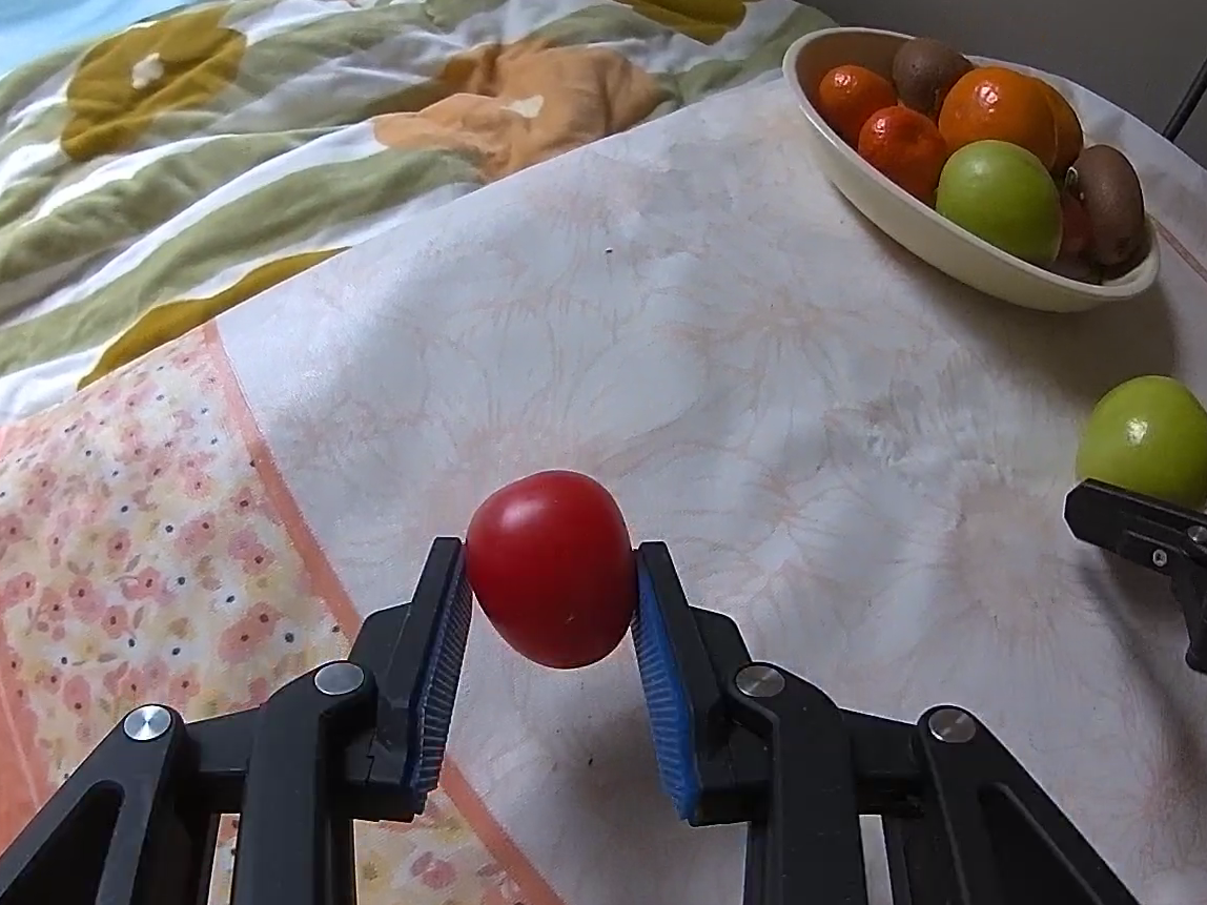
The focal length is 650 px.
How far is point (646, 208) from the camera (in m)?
0.228
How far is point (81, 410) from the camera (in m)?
0.180
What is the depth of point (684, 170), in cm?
24.3
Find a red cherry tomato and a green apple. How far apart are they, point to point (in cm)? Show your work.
Red cherry tomato: at (551, 560), depth ≈ 10.5 cm
Green apple: at (995, 186), depth ≈ 17.6 cm
Offset in the image plane ≈ 18.2 cm
Depth offset = 17.6 − 10.5 = 7.1 cm
Straight-line distance = √(offset in the image plane² + depth offset²) = √(18.2² + 7.1²) = 19.5 cm
